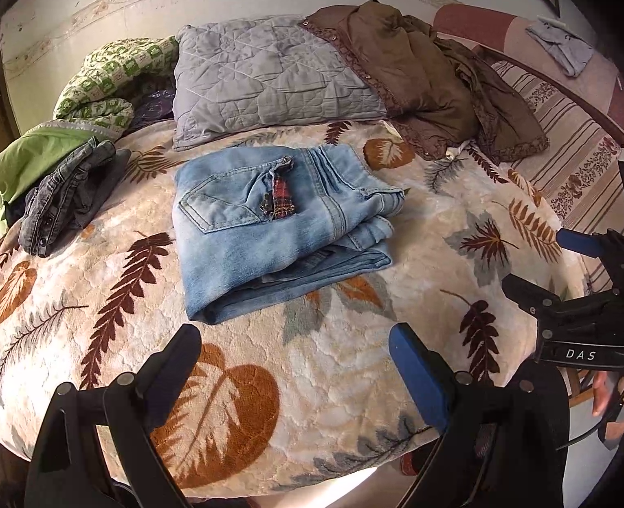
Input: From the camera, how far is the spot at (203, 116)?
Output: Approx. 42.0 cm
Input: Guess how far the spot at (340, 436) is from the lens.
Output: Approx. 15.9 cm
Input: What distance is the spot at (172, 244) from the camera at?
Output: Approx. 26.6 cm
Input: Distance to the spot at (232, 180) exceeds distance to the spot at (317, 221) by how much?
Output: Approx. 6.4 cm
